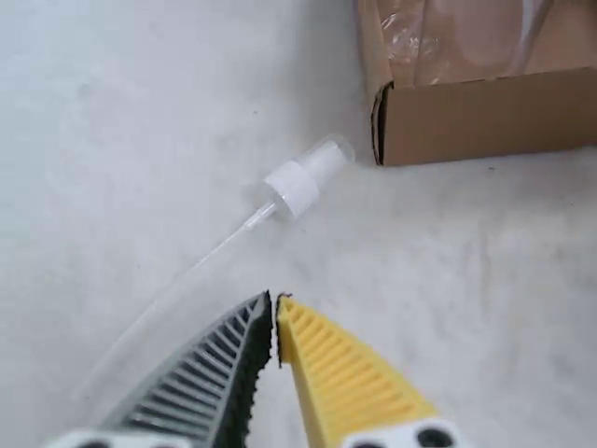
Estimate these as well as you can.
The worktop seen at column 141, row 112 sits 9.2 in from the camera.
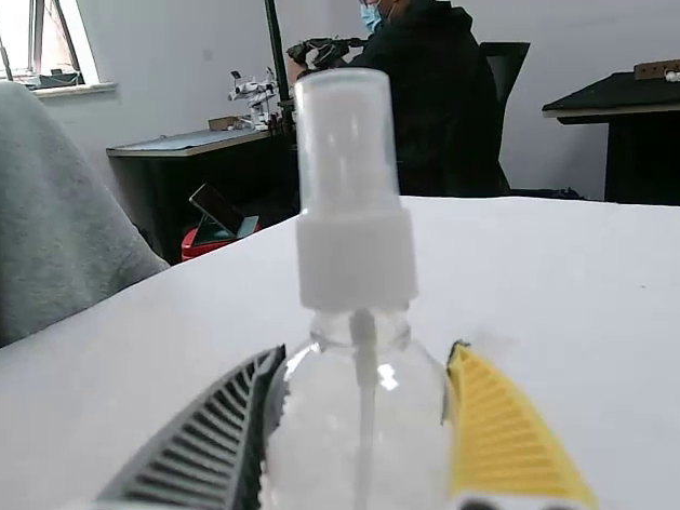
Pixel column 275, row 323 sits 12.4 in from the camera.
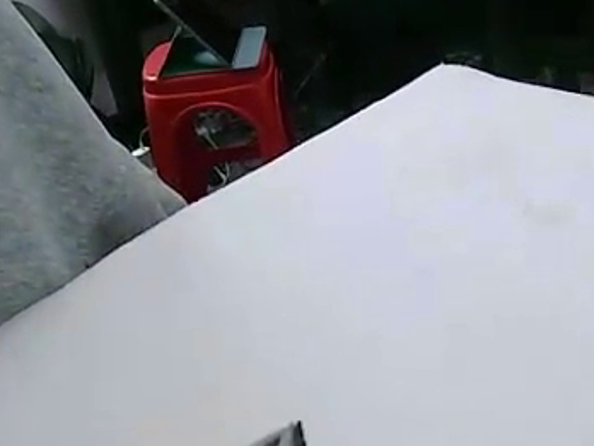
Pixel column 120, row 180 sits 18.1 in from the camera.
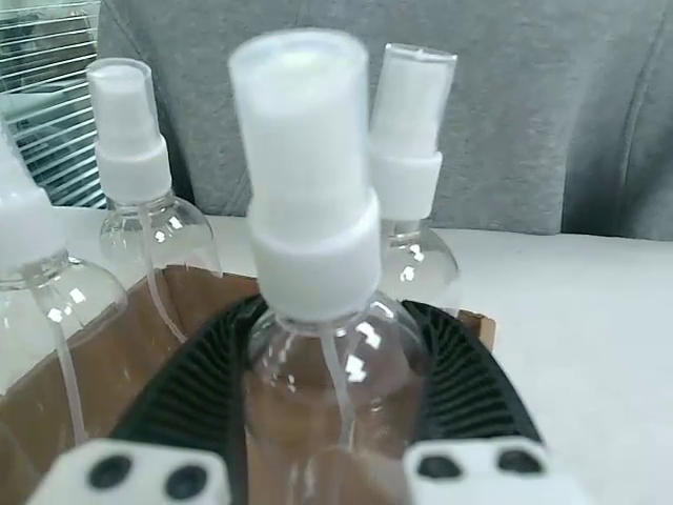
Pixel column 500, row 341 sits 10.6 in from the camera.
